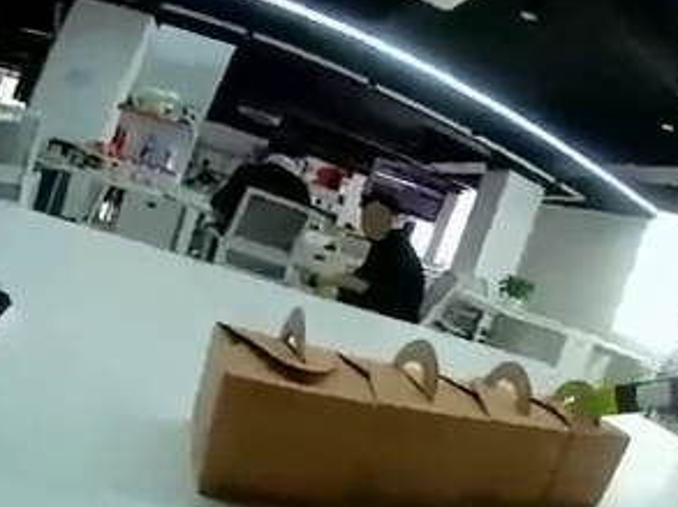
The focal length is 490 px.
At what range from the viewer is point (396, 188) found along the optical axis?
327.4 centimetres

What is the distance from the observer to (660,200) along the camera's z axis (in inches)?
175.08

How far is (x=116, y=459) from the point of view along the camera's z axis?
0.261 metres

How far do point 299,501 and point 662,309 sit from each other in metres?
5.111

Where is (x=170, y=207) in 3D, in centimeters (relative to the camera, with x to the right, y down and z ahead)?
(-105.0, -29.9, 289.5)

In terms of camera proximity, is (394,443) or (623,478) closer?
(394,443)

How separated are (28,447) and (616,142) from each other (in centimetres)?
480.5

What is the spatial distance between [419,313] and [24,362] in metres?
2.394

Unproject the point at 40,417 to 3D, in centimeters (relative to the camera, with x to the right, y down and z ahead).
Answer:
(-20.2, 9.9, 26.6)

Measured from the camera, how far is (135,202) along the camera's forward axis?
9.214 feet

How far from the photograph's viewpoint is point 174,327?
557 mm

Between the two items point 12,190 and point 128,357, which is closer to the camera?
point 128,357

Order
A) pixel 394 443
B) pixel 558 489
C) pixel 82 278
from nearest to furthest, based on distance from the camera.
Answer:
pixel 394 443
pixel 558 489
pixel 82 278

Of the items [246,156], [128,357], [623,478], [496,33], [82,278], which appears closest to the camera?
[128,357]

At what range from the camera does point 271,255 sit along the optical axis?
2770 mm

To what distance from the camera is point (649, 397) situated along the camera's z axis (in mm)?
340

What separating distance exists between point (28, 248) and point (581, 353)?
4281mm

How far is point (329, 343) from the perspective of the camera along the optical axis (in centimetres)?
73.5

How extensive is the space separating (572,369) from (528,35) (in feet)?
9.353

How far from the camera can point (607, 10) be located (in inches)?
89.32

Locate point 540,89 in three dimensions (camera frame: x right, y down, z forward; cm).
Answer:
(161.7, -141.2, 366.5)

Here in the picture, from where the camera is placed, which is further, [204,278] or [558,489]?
[204,278]

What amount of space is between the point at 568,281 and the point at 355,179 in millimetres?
2767
